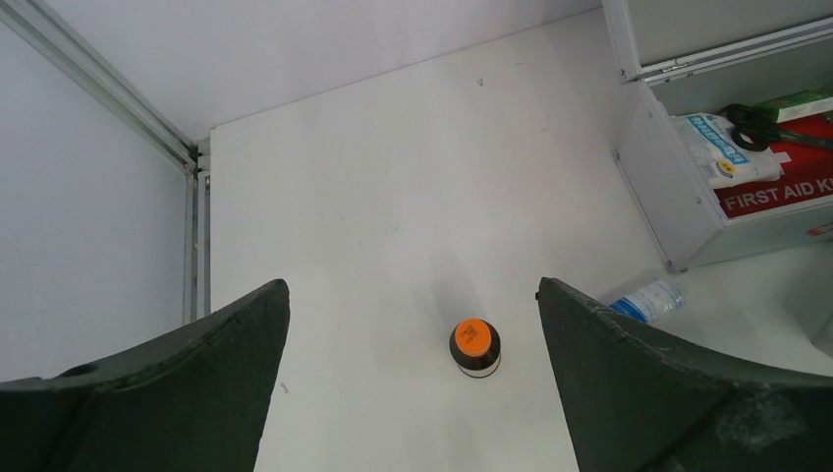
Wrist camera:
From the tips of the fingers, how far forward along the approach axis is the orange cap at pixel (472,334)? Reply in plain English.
It's 0.074 metres.
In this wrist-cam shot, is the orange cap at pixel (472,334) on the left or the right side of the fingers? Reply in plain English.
right
